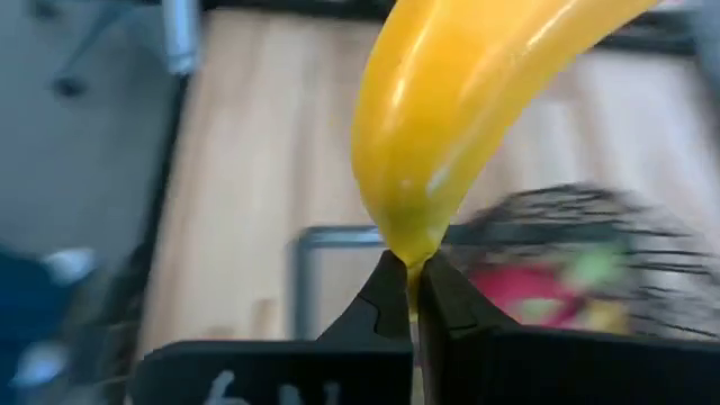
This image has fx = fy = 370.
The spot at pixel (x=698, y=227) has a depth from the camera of 413 millimeters.
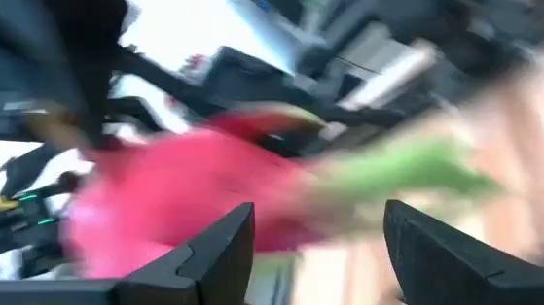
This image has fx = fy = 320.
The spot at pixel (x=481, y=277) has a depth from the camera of 55 millimeters.
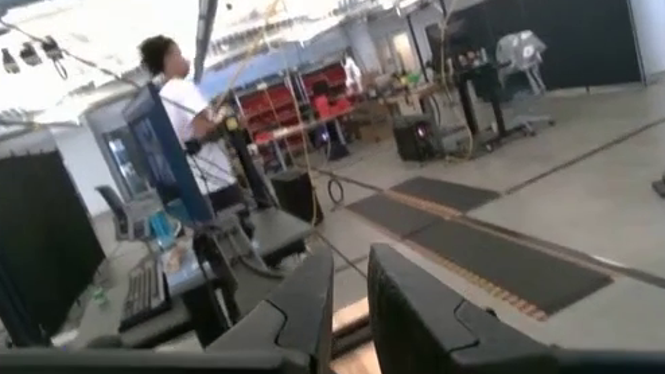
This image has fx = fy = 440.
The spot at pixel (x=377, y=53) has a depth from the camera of 5572 millimeters.
